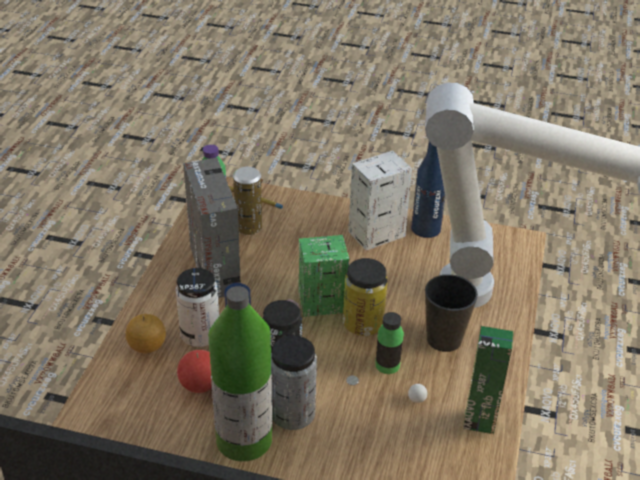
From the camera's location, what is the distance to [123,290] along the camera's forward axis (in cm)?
281.5

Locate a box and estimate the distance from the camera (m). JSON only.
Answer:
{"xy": [322, 274], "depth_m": 1.668}

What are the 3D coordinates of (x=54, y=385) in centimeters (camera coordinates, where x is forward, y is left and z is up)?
(253.2, 69.5, -38.1)

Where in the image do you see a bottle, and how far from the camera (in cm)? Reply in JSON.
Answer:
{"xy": [428, 196], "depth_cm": 183.9}

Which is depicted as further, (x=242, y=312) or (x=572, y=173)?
(x=572, y=173)

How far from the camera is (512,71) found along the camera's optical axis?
383.4cm

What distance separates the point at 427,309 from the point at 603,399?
1.110m

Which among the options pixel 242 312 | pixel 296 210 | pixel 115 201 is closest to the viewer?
pixel 242 312

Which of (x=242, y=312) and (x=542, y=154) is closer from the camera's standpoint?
(x=242, y=312)

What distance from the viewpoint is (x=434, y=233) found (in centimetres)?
190.1

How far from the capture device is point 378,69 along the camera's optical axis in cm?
382.3

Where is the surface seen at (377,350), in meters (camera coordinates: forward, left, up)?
(1.611, -0.096, -0.184)

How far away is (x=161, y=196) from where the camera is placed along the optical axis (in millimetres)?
3163

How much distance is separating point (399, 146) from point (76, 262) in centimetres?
120.1

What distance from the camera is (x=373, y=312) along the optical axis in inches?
65.11

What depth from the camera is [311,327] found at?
1.708 m

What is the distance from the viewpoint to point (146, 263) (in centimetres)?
290.8

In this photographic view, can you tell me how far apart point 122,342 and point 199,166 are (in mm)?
339

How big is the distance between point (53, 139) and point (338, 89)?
1.075 meters
